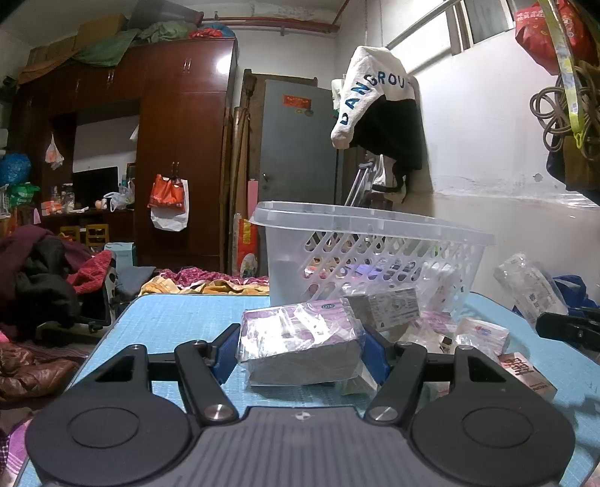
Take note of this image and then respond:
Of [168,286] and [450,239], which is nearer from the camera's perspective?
[450,239]

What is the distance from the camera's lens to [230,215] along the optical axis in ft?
8.173

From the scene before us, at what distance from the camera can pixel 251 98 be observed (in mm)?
2461

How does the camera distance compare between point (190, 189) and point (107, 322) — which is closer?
point (107, 322)

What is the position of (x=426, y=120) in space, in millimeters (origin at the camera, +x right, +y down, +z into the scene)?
(636, -735, 1166)

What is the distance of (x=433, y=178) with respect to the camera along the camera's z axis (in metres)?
1.174

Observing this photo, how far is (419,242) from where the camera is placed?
255 mm

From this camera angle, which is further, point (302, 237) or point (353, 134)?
point (353, 134)

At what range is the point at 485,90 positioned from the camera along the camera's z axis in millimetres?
741

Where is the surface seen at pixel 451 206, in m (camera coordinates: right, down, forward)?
(0.652, -0.254, 1.061)

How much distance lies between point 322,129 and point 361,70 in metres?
1.528

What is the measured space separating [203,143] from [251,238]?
0.963 m

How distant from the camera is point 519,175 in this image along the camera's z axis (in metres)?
0.679

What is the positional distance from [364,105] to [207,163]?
4.945ft

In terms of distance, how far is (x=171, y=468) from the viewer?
0.044m

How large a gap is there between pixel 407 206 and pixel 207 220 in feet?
5.201

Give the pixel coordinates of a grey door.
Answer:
(296, 146)

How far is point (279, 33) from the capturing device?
2329 millimetres
